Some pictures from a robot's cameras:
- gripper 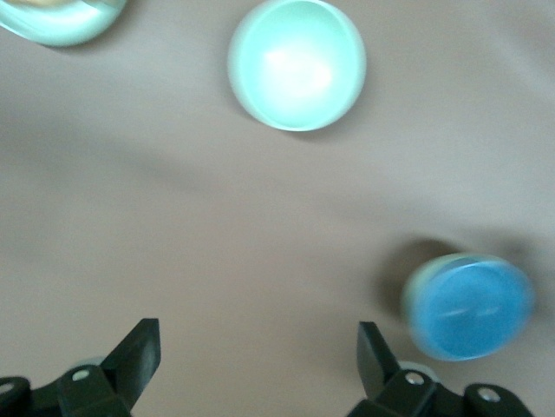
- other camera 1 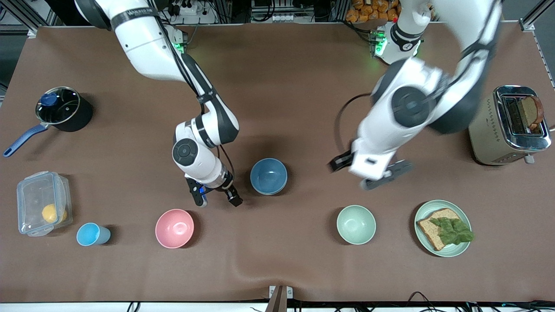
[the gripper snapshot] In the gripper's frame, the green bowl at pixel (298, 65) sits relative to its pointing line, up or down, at 21.6 centimeters up.
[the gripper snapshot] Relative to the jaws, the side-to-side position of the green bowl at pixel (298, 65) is 3.2 centimeters right.
